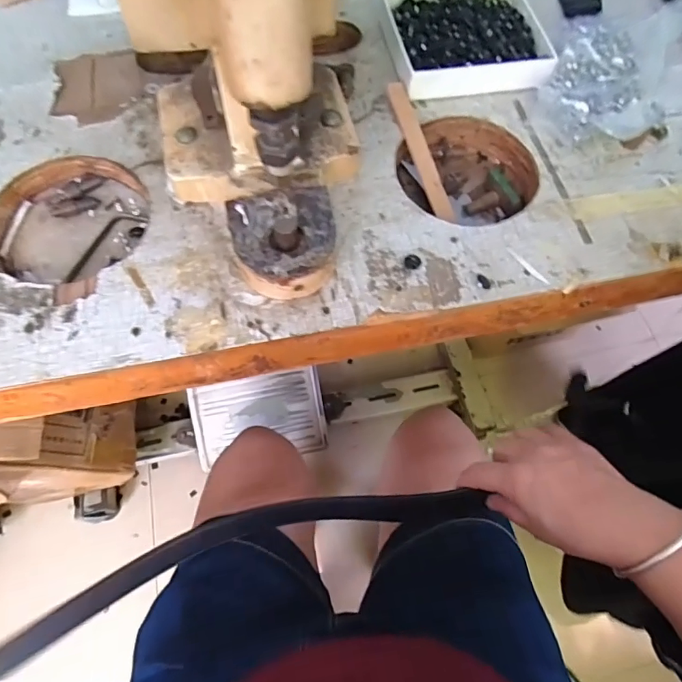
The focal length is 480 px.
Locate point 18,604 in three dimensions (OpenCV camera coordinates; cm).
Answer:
(-62.0, 50.6, 92.5)

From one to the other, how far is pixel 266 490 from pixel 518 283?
1.243ft

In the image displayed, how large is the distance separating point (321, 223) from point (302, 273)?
0.040m

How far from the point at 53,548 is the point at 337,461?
1.932 feet

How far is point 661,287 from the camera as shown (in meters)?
0.370

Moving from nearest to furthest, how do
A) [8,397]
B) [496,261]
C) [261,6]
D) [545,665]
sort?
[261,6] < [8,397] < [496,261] < [545,665]

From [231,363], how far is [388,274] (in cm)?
12.6

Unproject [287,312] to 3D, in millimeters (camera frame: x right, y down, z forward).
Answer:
(-36, -19, 327)

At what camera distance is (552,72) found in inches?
16.29

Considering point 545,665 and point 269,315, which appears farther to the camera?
point 545,665

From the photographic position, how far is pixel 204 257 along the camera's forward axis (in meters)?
0.343

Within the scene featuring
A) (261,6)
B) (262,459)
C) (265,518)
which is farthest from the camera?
(262,459)

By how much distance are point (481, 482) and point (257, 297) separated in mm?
209

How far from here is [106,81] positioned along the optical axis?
0.415 meters

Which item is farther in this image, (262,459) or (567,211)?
(262,459)

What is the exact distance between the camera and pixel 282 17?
0.581 feet

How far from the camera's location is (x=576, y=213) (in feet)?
1.225

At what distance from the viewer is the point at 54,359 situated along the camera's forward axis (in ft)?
0.997

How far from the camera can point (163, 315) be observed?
1.052ft

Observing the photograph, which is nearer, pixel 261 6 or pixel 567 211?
pixel 261 6

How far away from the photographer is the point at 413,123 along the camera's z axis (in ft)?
1.326

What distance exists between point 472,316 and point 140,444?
2.760ft

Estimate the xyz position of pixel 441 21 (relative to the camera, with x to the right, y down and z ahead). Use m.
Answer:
(0.088, -0.279, 0.421)
